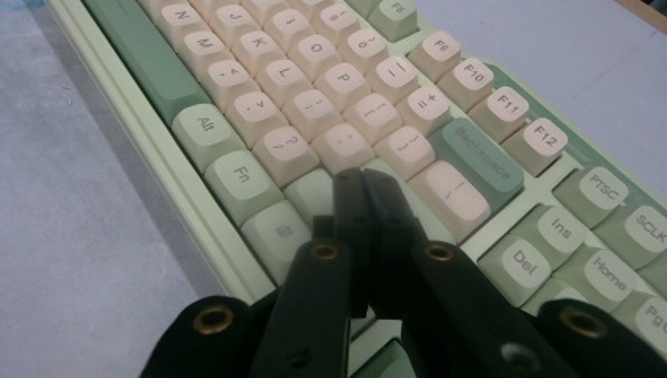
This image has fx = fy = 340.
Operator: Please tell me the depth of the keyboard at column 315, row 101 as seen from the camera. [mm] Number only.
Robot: 128
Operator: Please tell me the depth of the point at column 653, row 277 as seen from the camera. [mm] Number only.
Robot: 117
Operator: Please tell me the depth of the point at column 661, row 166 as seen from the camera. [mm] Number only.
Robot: 197
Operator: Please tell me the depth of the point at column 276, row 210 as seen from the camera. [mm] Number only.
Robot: 105
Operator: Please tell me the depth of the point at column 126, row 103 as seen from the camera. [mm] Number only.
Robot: 125
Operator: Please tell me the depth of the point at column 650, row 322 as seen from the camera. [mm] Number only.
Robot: 104
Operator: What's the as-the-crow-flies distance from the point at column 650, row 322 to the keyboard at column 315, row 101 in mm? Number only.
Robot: 129
